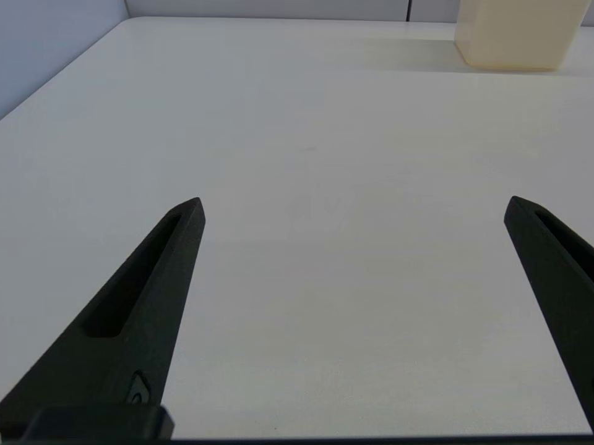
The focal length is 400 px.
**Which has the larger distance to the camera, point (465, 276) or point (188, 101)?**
point (188, 101)

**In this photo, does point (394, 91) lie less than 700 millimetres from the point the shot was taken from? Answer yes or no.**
Yes

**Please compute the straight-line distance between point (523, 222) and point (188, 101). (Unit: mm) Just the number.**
366

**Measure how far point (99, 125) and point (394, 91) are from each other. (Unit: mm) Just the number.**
285

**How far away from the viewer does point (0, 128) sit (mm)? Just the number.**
375

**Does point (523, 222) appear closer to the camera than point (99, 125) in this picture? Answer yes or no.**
Yes

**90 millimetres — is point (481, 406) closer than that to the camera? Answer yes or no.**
No

